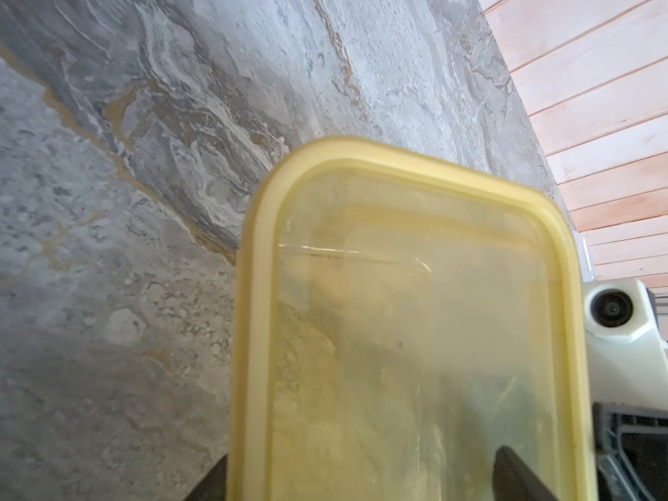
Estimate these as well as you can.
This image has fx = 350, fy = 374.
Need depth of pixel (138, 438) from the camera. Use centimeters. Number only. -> 11.0
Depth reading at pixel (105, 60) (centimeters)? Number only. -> 11.9
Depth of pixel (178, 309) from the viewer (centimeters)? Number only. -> 12.2
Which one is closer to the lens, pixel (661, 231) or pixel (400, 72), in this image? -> pixel (400, 72)
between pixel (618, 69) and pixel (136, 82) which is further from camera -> pixel (618, 69)
